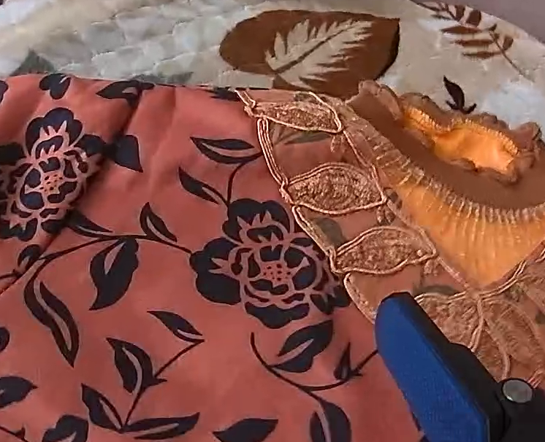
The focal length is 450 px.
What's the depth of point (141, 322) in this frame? Approximately 0.159 m.
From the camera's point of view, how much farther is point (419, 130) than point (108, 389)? Approximately 0.112 m.
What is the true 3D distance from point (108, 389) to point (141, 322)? Approximately 0.029 m.
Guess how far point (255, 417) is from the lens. Approximately 0.148 m.
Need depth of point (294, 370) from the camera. Approximately 0.160 m.
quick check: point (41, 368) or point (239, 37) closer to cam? Point (41, 368).
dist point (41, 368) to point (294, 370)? Approximately 0.091 m.
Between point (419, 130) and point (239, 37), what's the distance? Approximately 0.140 m.
